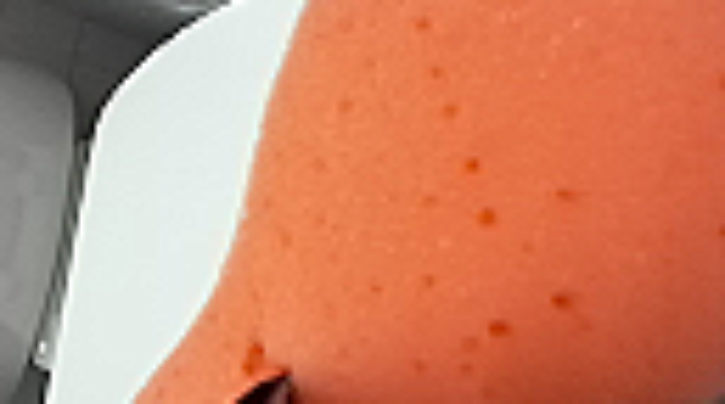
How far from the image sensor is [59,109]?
0.373 meters

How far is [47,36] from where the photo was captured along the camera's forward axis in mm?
562

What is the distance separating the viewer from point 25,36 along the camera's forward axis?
0.549 meters

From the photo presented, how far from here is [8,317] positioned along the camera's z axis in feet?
1.172

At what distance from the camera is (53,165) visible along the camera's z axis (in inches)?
14.64

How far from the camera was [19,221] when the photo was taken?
360 millimetres

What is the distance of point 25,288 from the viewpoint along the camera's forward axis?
1.191 feet

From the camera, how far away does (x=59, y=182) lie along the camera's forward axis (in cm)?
37.4

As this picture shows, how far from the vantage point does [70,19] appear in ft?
1.847
